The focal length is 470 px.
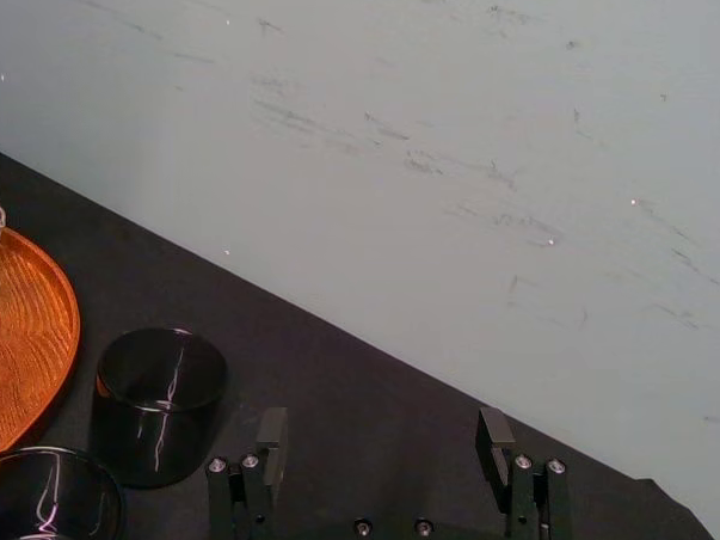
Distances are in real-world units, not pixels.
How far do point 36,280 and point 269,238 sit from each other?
185 millimetres

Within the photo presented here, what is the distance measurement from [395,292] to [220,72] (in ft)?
0.802

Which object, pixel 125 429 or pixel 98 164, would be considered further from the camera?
pixel 98 164

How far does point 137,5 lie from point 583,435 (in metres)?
0.542

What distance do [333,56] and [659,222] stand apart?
0.277 meters

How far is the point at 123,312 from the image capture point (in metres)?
0.356

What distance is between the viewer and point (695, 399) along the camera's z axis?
366mm

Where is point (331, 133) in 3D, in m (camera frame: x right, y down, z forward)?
(-0.024, -0.114, 0.394)

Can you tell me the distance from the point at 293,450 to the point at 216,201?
255 mm

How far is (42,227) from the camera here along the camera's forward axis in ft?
1.361

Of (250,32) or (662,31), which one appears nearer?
(662,31)

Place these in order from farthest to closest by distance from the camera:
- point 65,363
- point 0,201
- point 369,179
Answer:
point 0,201 > point 369,179 > point 65,363

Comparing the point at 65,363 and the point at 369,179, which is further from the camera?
the point at 369,179

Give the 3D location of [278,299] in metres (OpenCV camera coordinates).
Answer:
(-0.076, 0.027, 0.441)

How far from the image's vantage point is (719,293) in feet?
1.112

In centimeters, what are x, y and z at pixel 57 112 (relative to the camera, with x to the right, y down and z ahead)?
(-30.6, -15.9, 48.0)

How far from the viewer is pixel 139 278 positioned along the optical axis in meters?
0.398

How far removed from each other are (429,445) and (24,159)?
512 millimetres

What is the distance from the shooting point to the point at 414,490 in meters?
0.300

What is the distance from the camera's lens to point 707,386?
1.183ft

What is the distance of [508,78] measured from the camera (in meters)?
0.340

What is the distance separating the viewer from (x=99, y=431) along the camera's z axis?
0.233 meters

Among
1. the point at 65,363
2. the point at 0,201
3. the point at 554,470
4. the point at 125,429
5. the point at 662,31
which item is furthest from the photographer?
the point at 0,201
